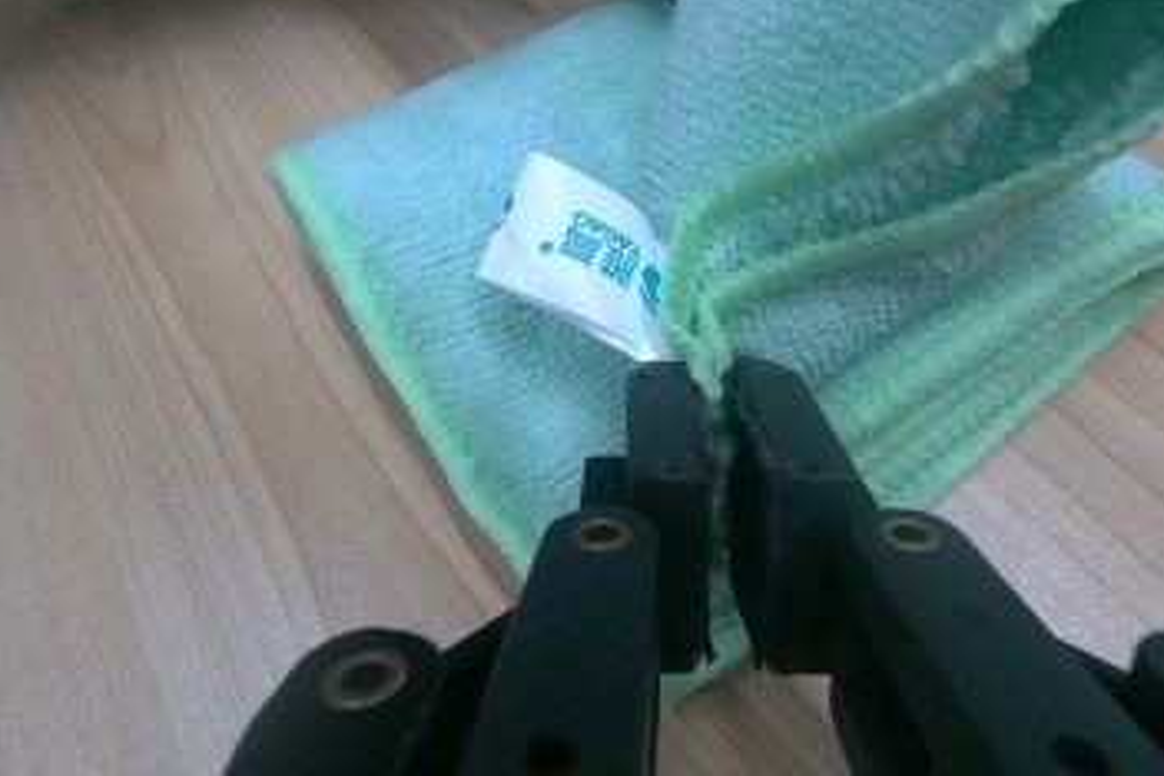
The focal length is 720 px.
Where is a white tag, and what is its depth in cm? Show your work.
Pixel: (575, 253)
Opposite edges: (504, 210), (659, 293)
Apparent span = sqrt((659 - 504)^2 + (293 - 210)^2) = 176 px
Real span ≈ 2.4 cm
Depth = focal length * real span / apparent span = 720 * 2.4 / 176 = 9.8 cm
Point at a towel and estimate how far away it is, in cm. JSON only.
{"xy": [863, 137], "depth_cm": 8.7}
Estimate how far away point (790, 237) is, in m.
0.094
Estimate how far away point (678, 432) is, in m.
0.078
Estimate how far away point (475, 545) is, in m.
0.114
